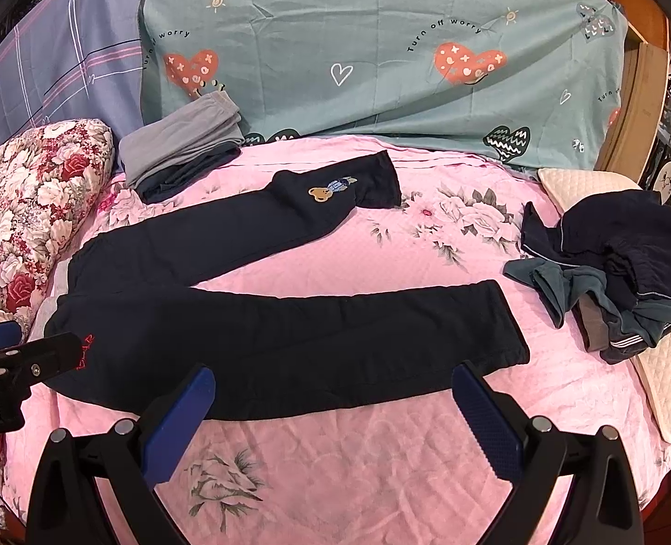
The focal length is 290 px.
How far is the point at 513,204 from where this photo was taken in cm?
49.7

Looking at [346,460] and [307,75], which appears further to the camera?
[307,75]

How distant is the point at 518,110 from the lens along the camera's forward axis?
0.492 m

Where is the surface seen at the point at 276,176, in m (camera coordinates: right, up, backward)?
(-0.096, 0.157, -0.441)

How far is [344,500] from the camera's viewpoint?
18.9 centimetres

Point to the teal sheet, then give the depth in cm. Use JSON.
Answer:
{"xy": [386, 52], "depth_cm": 43.4}

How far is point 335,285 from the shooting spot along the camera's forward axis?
355mm

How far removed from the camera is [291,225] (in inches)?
16.07

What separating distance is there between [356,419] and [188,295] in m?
0.237

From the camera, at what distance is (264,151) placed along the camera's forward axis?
1.726 feet

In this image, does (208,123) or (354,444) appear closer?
(354,444)

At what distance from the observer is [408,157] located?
21.30 inches

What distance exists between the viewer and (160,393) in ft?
0.777

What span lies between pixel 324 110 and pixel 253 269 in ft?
1.224

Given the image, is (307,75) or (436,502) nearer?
(436,502)

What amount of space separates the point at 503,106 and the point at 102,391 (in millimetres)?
875

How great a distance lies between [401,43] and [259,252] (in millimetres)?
488

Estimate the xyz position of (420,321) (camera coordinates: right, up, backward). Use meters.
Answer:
(0.097, -0.056, -0.313)
